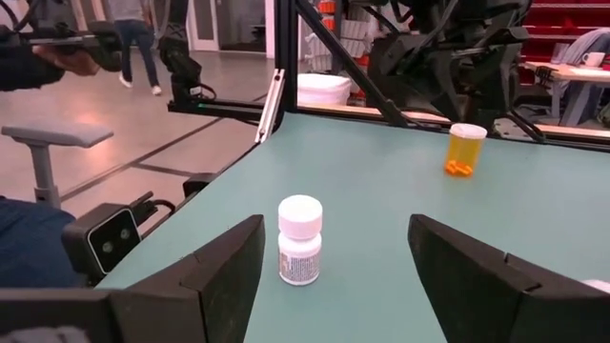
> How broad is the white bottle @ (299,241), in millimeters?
The span of the white bottle @ (299,241) from edge to edge is 34 mm.
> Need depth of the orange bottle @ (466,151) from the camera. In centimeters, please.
The orange bottle @ (466,151) sits 41.5 cm from the camera.
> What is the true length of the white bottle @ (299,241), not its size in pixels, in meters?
At full length, the white bottle @ (299,241) measures close to 0.074 m.
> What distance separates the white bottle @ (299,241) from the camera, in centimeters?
The white bottle @ (299,241) sits 23.4 cm from the camera.
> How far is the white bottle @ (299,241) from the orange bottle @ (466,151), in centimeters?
The segment joining the white bottle @ (299,241) and the orange bottle @ (466,151) has a length of 29.7 cm.
